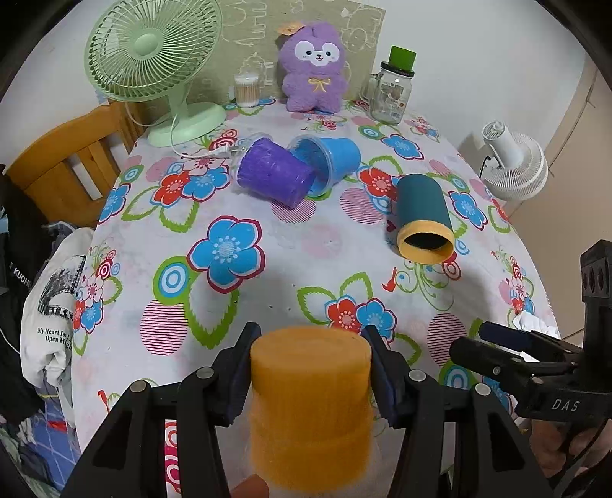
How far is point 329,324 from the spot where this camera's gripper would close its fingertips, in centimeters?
8.3

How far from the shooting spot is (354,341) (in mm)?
104

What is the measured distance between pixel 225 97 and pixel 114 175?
0.374 meters

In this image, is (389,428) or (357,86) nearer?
(389,428)

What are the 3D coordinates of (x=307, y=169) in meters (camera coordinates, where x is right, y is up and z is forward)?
(-0.001, 0.103, 0.235)

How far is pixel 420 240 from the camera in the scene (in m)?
0.261

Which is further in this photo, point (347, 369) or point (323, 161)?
point (323, 161)

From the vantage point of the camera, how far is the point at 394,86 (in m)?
0.348

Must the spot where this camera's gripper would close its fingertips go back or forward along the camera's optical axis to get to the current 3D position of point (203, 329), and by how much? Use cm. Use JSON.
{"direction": "forward", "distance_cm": 6.6}

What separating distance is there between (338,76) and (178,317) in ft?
1.649

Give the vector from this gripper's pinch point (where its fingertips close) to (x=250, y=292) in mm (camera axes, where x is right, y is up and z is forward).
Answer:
(-55, 11, 88)

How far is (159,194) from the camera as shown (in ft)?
0.901

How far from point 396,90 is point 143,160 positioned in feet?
1.661

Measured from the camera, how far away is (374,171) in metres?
0.324

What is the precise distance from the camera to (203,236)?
0.246m

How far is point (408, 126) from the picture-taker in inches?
17.43

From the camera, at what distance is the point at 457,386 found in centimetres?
18.3

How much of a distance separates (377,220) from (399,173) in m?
0.125

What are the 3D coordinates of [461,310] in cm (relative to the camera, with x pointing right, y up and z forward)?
(17.6, -4.9, 22.6)

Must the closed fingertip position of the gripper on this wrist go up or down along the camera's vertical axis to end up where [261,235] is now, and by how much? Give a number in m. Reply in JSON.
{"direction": "up", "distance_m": 0.070}

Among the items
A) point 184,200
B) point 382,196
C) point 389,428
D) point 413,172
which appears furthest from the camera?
point 413,172

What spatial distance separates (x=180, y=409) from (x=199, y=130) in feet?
1.465

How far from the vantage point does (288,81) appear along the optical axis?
1.193ft

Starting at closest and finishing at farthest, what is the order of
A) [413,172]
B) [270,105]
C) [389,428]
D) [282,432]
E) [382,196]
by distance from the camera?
[282,432]
[389,428]
[382,196]
[413,172]
[270,105]

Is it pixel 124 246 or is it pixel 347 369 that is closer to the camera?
pixel 347 369

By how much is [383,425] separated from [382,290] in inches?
5.22

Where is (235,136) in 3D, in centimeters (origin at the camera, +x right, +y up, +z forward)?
(-12.7, 22.9, 35.3)
